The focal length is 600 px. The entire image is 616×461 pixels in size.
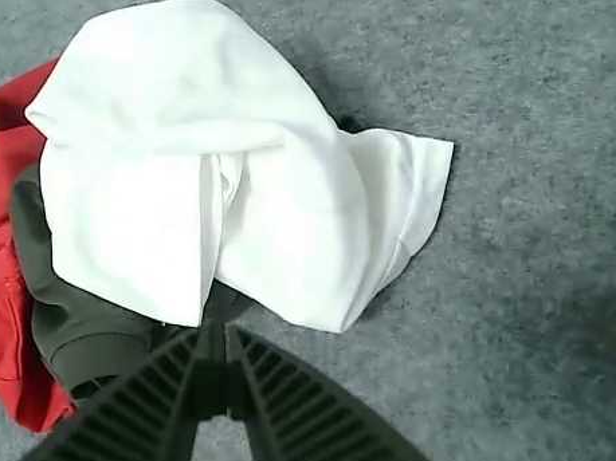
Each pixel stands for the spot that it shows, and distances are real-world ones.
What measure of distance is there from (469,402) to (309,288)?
8.9 cm

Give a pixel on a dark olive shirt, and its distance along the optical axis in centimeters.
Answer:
(81, 330), 25.8 centimeters

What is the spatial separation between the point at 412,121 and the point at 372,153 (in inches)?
2.21

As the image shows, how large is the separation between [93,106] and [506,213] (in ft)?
0.67

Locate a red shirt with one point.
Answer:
[0, 249]

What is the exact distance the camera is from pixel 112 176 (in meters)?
0.27

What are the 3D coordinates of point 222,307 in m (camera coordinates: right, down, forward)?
(-0.043, 0.039, 0.299)

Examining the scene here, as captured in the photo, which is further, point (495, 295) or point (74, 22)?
point (74, 22)

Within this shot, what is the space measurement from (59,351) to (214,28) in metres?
0.16

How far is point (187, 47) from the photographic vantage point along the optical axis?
0.902 feet

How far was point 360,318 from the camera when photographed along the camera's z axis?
0.31 meters

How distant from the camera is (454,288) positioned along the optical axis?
11.98 inches

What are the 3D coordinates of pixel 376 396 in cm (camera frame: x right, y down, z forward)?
(3.2, 7.9, 29.2)

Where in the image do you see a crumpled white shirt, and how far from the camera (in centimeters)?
(223, 209), 26.8 centimeters

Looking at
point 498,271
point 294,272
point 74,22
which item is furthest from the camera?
point 74,22

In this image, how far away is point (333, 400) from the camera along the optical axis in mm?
104

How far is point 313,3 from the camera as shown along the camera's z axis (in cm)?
40.4

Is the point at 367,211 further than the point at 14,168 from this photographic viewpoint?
No

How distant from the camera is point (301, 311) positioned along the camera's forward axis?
276 millimetres

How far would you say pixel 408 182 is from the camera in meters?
0.31
